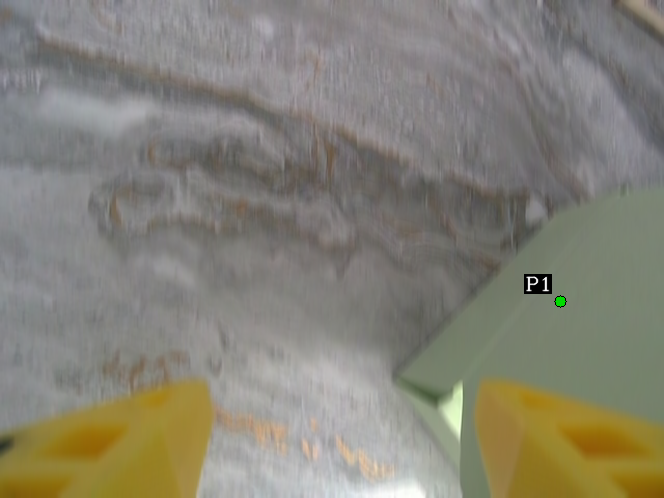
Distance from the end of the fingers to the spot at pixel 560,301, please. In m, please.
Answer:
~0.093m
